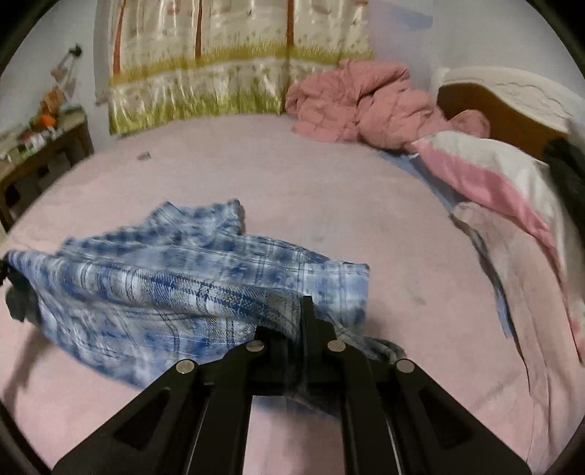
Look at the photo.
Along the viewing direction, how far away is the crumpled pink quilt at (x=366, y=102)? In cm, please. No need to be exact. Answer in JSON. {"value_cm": 69}
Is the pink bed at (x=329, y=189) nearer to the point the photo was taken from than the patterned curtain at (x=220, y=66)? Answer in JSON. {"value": true}
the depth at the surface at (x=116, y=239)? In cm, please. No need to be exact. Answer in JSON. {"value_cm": 28}
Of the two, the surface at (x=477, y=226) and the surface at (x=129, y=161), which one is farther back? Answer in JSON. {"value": "surface at (x=129, y=161)"}
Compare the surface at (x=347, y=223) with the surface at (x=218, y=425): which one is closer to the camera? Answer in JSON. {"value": "surface at (x=218, y=425)"}
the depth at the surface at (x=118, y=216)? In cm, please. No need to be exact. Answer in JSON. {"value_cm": 41}
